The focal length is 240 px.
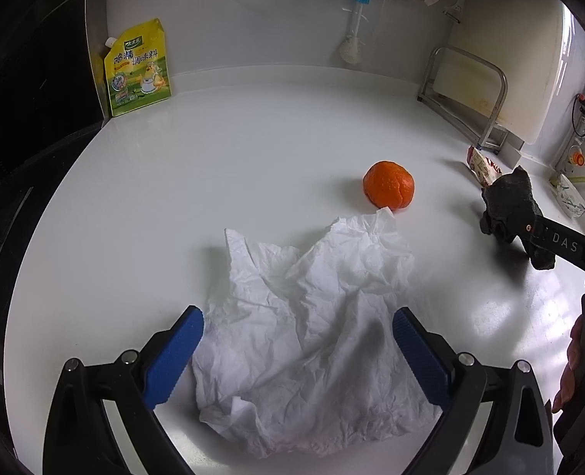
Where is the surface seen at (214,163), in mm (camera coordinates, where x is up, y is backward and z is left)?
(70, -206, 74)

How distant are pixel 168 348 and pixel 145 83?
0.445 m

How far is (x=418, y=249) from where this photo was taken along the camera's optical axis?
158 millimetres

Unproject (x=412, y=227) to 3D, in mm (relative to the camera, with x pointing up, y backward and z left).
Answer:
(8, -171, -96)

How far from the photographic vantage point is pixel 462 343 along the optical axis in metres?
0.113

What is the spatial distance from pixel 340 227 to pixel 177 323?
0.106 meters

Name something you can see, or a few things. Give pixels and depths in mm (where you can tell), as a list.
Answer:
- small orange mandarin (389, 184): 161 mm
- glossy white countertop (259, 146): 227 mm
- yellow stand-up seasoning pouch (138, 66)
- crumpled white tissue paper (318, 311): 123 mm

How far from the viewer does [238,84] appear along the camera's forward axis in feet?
1.212

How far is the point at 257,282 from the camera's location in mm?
124

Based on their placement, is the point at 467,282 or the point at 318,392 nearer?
the point at 318,392

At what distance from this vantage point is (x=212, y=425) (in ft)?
0.241

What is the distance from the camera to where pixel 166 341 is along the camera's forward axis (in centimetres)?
7.6

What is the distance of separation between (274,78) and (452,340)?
47.1 cm

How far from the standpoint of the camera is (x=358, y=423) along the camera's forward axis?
8.8 centimetres

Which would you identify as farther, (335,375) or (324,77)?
(324,77)

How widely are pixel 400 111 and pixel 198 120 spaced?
1.096ft

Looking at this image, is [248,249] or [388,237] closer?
[248,249]

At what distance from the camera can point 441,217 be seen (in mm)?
183
